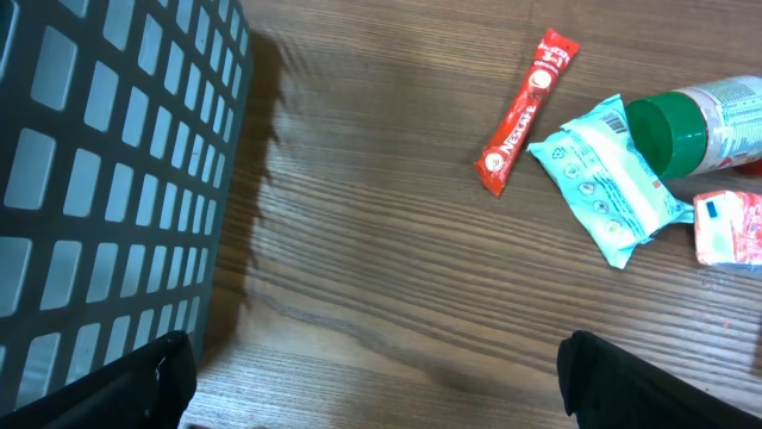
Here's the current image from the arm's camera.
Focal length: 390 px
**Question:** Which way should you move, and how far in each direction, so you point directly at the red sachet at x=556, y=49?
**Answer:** 15.2 centimetres right, then 5.4 centimetres up.

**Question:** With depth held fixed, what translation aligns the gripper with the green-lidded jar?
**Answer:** 21.8 centimetres right, then 1.3 centimetres up.

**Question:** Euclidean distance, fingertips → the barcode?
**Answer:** 29.4 centimetres.

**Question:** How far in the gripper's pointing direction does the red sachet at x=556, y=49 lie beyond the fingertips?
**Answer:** 29.3 centimetres.

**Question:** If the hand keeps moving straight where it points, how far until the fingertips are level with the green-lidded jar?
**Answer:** 19.5 centimetres.

